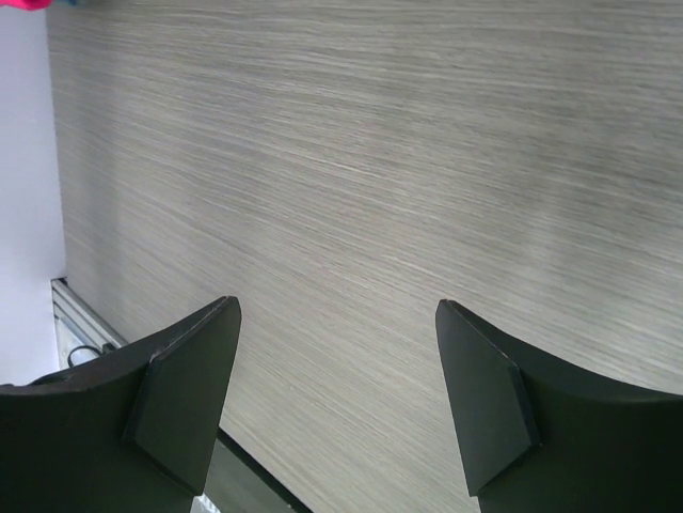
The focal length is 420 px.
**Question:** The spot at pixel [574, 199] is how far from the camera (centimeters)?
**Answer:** 21.4cm.

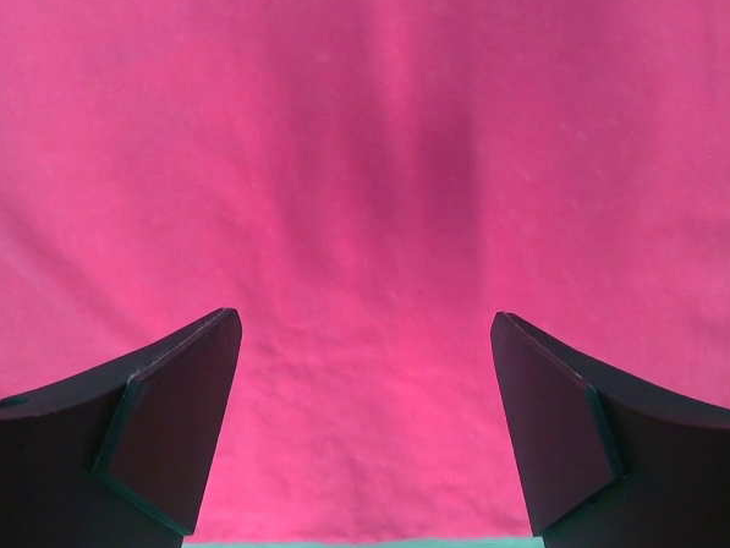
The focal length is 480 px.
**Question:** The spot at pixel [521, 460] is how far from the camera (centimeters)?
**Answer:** 12.4cm.

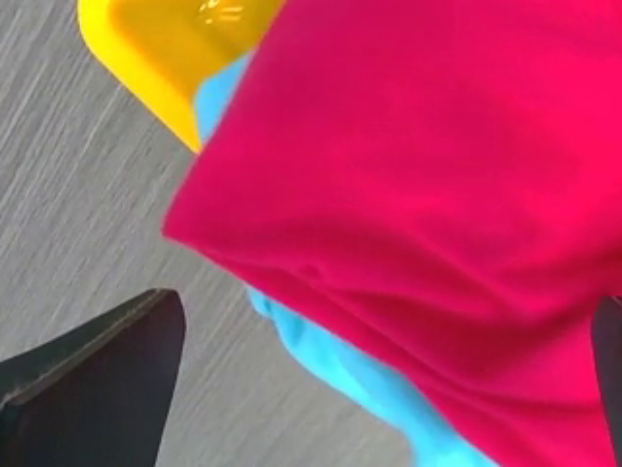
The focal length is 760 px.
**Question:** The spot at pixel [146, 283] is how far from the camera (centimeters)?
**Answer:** 34.5cm.

